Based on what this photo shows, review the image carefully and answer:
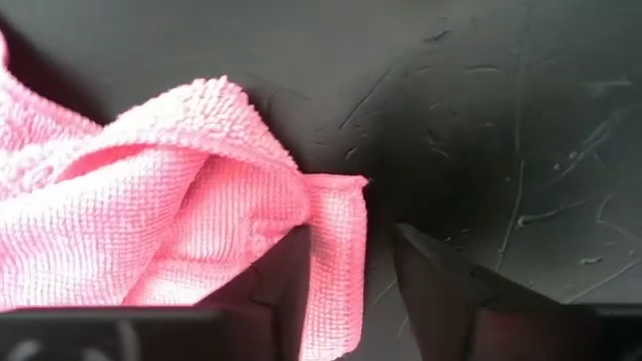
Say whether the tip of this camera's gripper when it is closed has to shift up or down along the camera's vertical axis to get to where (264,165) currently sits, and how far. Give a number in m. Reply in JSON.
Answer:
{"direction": "up", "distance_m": 0.024}

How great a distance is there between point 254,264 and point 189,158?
0.150 feet

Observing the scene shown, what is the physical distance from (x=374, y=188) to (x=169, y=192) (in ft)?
0.213

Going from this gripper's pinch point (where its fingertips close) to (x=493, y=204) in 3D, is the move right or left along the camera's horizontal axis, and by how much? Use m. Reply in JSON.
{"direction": "right", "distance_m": 0.039}

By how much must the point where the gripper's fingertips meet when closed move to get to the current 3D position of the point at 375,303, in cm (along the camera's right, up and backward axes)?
(0.8, -2.2, -0.1)

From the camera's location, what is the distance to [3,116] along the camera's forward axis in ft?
0.394

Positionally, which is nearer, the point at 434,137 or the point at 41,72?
the point at 434,137

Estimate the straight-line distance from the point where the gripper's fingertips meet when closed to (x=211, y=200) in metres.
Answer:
0.051

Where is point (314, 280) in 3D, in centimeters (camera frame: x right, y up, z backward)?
(-0.3, -3.2, -10.8)

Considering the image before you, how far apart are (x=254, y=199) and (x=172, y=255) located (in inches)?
1.58

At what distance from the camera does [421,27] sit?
8.6 cm

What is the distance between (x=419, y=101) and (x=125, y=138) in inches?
3.38

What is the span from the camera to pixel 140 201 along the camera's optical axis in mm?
100

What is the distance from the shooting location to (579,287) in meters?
0.093

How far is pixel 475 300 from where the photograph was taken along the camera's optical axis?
0.060 metres

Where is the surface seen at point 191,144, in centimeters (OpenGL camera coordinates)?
(-3.9, 1.1, -9.5)

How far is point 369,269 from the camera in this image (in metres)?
0.110

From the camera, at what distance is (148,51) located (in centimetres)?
10.7

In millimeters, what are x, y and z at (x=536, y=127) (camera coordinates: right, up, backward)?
(57, 15, -86)

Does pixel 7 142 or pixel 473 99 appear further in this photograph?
pixel 7 142

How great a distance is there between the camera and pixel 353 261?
104mm

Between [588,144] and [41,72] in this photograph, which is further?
[41,72]

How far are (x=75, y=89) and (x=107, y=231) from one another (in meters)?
0.057

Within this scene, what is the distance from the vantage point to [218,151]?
3.78 inches

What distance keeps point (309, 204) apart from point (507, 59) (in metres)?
0.069
